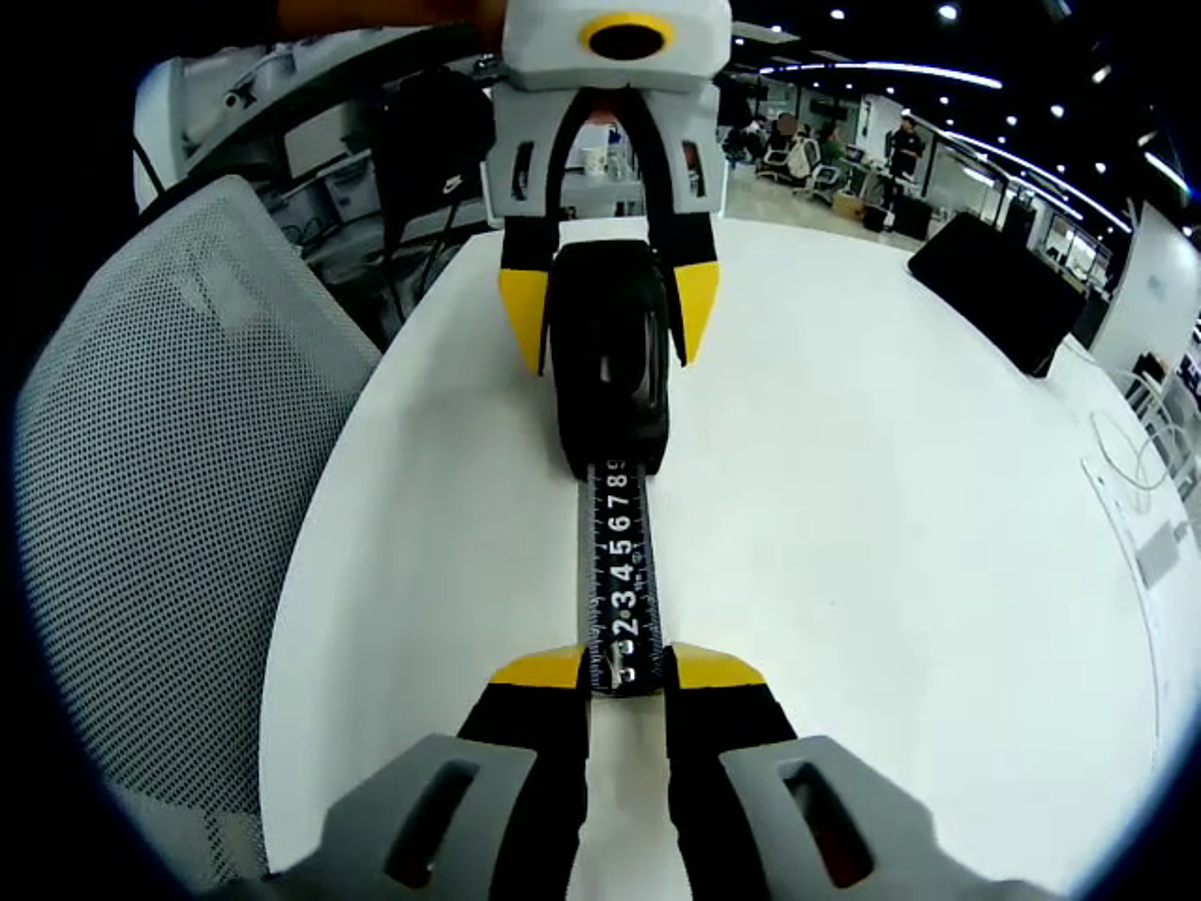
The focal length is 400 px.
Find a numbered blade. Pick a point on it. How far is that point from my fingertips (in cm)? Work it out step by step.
Where the fingertips would meet: pixel (627, 643), depth ~ 12.5 cm
Numbered blade: pixel (623, 601), depth ~ 12.7 cm
Forward = object depth - fingertip depth = 12.7 - 12.5 = 0.2 cm
Right of the fingertips ~ -0.1 cm
Down from the fingertips ~ -1.5 cm
Straight-line distance = sqrt(forward**2 + right**2 + down**2) = sqrt(0.2**2 + (-0.1)**2 + (-1.5)**2) = 1.5 cm
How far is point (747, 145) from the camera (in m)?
3.54
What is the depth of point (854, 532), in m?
0.15
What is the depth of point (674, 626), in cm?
13.0
